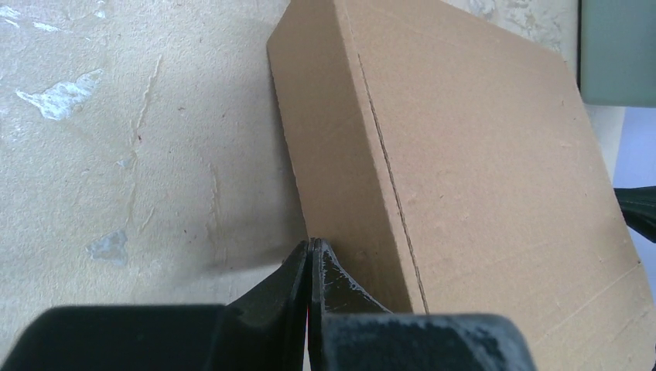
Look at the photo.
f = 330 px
(1) does the camera sit more than 20 in from the spot at x=555, y=207
Solution: no
(2) Tell me if the spot at x=264, y=227 is beyond 11 in from the camera.
Solution: no
(3) distance from camera to the spot at x=131, y=182 (inches)?
Solution: Estimated at 6.3 in.
(4) What's the depth to the spot at x=568, y=281 (inches)?
Solution: Close to 7.2 in.
(5) Guess how far the spot at x=21, y=229 is from the lens. Report lengths in inches.
Solution: It's roughly 5.4 in from the lens.
(6) Can you tell how far the spot at x=236, y=168 is from the camera (inches)?
Solution: 7.4 in.
